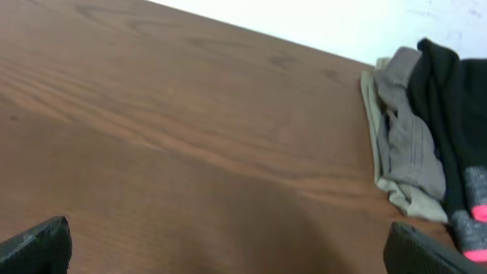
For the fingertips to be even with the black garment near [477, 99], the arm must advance 29.5 cm.
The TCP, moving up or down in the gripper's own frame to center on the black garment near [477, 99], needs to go 5.6 cm down.
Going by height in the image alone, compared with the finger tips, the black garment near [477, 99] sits higher.
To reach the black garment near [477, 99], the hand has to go right.
